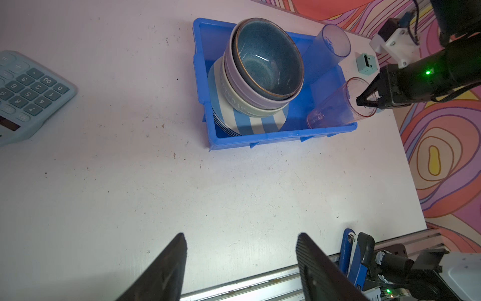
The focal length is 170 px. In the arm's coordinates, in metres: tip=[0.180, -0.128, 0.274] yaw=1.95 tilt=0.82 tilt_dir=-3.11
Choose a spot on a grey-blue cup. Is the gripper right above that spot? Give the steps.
Grey-blue cup: at (268, 60)
Where the gripper would land: (193, 214)
Gap right in the picture ≈ 0.119 m
Gap up in the picture ≈ 0.288 m
Picture right, in the arm's axes = (cos(yaw), sin(yaw)) = (cos(1.95), sin(1.95)) = (-0.370, 0.929)
Picture up, in the arm's axes = (-sin(yaw), cos(yaw)) = (-0.929, -0.370)
Move = gap right × picture right + gap up × picture up = 0.119 × (-0.370, 0.929) + 0.288 × (-0.929, -0.370) = (-0.312, 0.004) m
New position = tip + move = (0.180, -0.128) + (-0.312, 0.004) = (-0.132, -0.124) m
Distance to move = √((-0.312)² + 0.004²) = 0.312 m
Lined up (within 0.02 m)? 0.312 ≥ 0.02, so no
